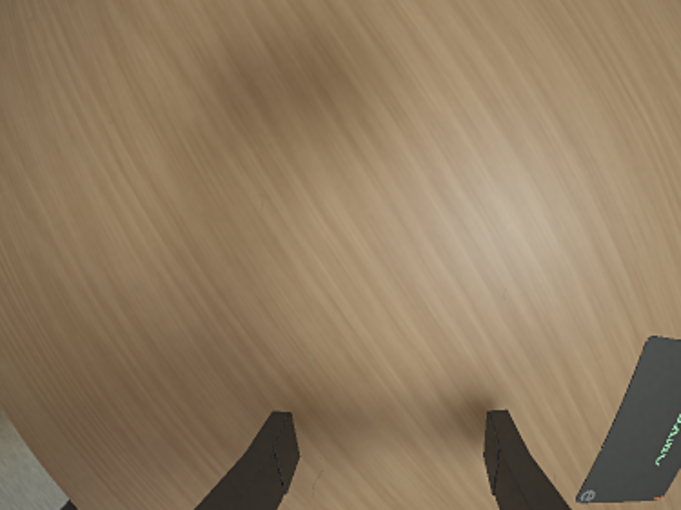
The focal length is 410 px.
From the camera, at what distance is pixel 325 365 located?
146 millimetres

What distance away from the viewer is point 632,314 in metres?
0.12

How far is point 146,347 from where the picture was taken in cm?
16.0

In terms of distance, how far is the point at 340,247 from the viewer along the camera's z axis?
0.14m

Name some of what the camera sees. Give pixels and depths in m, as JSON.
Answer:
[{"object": "card", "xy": [656, 420], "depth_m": 0.127}]

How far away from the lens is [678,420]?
0.12 m

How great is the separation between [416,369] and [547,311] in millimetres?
50

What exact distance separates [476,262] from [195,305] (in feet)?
0.34

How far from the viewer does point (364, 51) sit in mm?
123

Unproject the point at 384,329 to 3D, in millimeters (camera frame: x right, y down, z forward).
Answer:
(15, 26, 140)

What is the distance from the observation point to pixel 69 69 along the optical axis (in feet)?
0.47

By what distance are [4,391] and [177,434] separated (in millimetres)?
142

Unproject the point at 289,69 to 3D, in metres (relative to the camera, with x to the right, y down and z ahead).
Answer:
(-0.018, -0.061, 0.128)

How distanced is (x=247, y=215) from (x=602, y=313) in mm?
130

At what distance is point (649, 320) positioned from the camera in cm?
12.2
